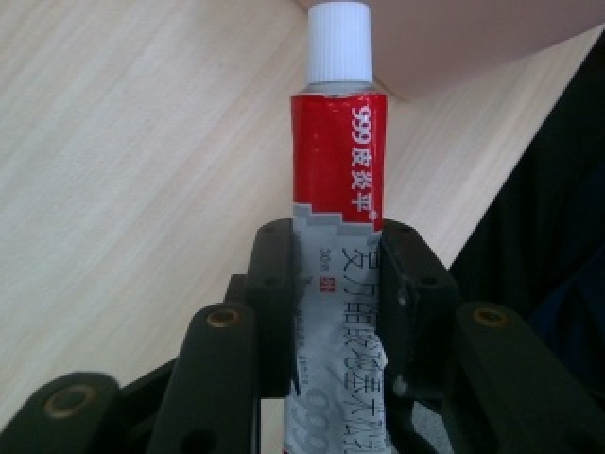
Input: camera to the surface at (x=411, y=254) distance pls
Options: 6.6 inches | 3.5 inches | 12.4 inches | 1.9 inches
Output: 3.5 inches
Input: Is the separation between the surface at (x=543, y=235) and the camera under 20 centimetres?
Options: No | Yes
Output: No
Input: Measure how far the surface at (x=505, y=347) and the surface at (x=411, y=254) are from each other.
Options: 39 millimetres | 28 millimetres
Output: 28 millimetres
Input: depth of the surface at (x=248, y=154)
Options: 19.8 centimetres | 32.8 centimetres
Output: 19.8 centimetres
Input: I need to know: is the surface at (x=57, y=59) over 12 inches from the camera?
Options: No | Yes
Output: No
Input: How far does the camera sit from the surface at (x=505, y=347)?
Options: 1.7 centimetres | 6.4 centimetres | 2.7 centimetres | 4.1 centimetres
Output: 6.4 centimetres
